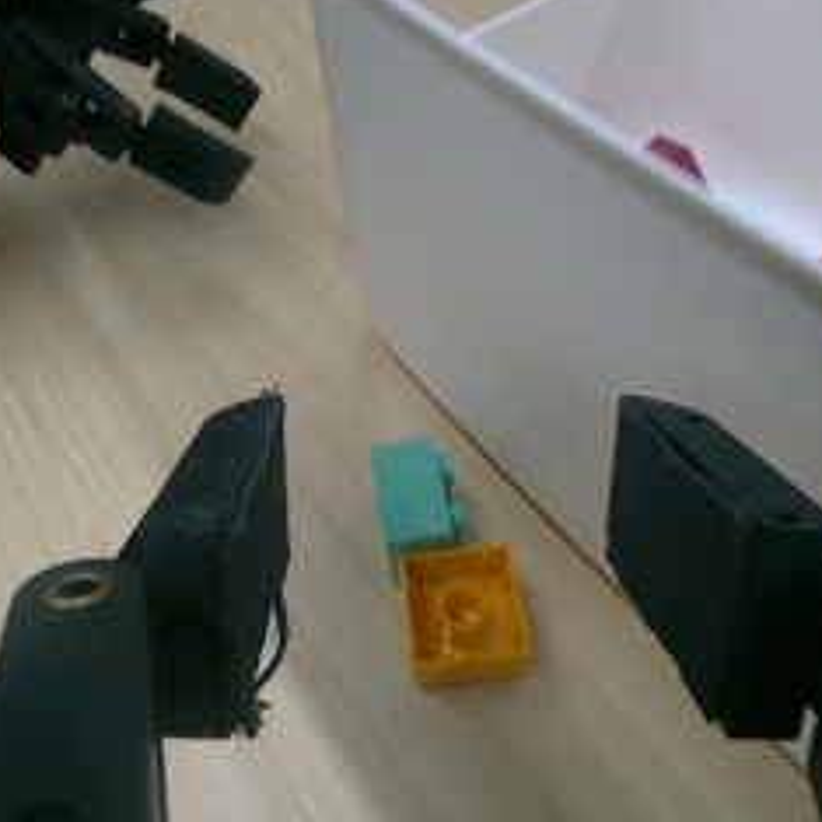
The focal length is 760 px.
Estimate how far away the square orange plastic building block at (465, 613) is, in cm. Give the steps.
True size ≈ 3.4 cm
Endpoints: (459, 551), (473, 680)
Size in the image = √((473 − 459)² + (680 − 551)²) = 130 px
Distance from the camera = focal length × true size / size in the image = 760 × 3.4 / 130 = 19.9 cm
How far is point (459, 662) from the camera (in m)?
0.200
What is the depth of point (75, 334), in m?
0.298
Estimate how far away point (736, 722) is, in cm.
7.3
